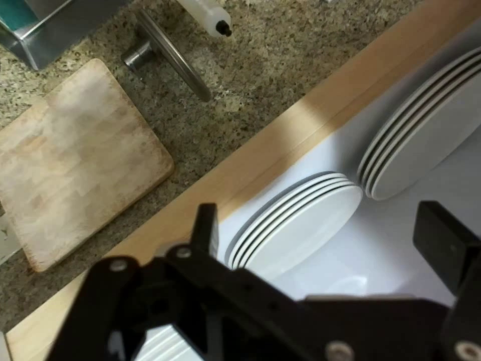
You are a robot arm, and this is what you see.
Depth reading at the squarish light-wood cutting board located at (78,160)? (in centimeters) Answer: The squarish light-wood cutting board located at (78,160) is at a depth of 80.4 centimetres.
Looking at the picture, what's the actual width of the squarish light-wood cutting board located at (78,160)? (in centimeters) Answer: The squarish light-wood cutting board located at (78,160) is approximately 36.1 centimetres in width.
